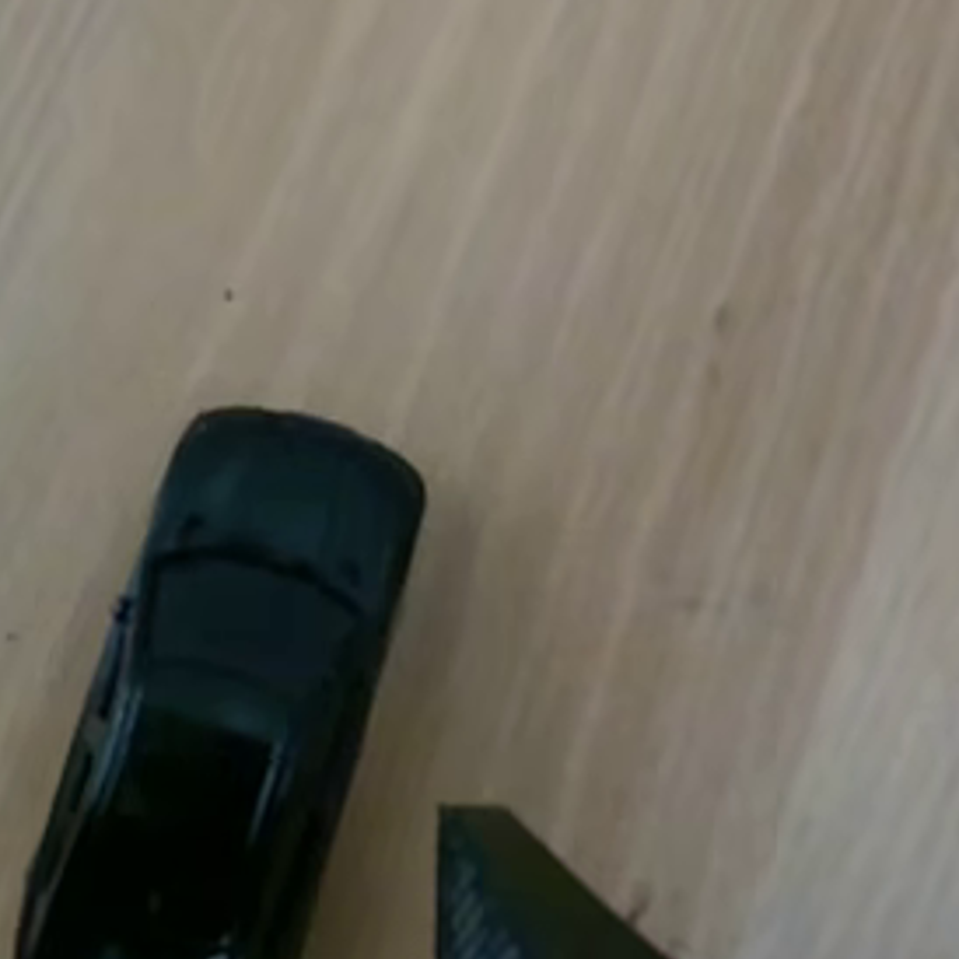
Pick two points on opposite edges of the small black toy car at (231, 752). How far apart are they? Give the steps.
Physical size ≈ 2.7 cm
Endpoints: (85, 710), (348, 786)
Size in the image = √((348 − 85)² + (786 − 710)²) = 274 px
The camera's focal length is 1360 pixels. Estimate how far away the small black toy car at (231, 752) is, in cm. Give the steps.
Depth = focal length × physical size / size in the image = 1360 × 2.7 / 274 = 13.4 cm
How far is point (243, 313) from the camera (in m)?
0.159
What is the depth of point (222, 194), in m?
0.161
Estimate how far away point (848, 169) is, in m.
0.159
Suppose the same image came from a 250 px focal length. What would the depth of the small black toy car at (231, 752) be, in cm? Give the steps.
Depth = focal length × physical size / size in the image = 250 × 2.7 / 274 = 2.5 cm
